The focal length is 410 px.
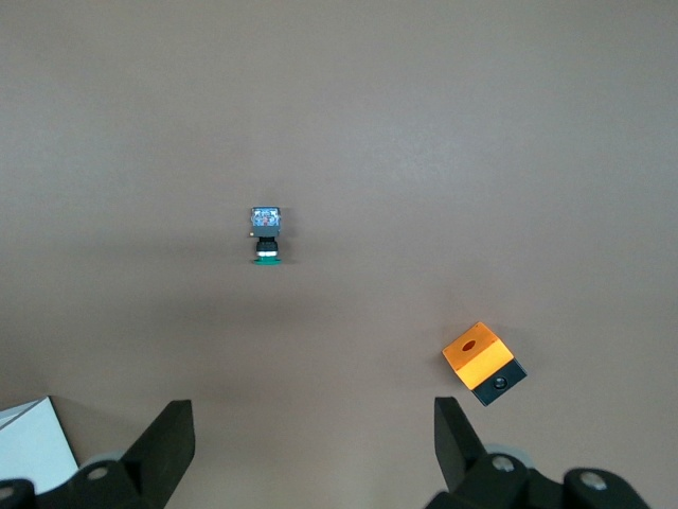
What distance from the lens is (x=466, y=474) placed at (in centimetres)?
11.1

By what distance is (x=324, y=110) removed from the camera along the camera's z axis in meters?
0.55

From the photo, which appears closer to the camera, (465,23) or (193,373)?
(465,23)

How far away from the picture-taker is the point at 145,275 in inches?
22.92

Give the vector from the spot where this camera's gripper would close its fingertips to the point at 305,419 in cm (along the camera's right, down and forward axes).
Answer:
(-4.4, 18.7, 45.4)

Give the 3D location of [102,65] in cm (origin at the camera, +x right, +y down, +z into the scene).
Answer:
(-31.6, -25.2, 53.6)

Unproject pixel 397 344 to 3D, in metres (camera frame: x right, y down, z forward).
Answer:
(0.082, 0.128, 0.598)

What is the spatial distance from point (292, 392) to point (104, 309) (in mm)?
300

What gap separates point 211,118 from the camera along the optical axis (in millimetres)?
547

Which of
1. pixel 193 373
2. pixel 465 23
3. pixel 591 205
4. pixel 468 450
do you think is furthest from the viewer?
pixel 193 373

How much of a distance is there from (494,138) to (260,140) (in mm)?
316

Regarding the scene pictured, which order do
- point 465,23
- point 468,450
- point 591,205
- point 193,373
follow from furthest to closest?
point 193,373
point 591,205
point 465,23
point 468,450

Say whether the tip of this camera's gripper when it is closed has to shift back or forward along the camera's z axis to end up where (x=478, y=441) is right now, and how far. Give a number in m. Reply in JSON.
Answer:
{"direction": "back", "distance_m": 0.044}

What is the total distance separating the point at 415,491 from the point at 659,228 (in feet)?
1.74

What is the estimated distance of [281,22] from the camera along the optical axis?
0.53 meters

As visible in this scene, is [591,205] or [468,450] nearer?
[468,450]

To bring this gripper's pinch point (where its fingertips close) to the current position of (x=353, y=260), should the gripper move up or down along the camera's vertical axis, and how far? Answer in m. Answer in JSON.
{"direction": "up", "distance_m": 0.054}

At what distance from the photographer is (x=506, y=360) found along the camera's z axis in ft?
1.76

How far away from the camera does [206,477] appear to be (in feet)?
2.08

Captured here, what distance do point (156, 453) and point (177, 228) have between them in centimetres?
49.5

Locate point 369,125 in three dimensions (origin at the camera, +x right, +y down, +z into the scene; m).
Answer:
(0.037, -0.175, 0.548)

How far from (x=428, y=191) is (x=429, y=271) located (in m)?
0.11

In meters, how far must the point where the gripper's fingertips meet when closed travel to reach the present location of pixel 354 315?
0.43

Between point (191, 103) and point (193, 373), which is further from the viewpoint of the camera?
point (193, 373)

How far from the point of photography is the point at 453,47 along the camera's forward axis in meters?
0.53

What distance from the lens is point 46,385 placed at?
0.61 metres

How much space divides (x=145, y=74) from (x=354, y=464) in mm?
635
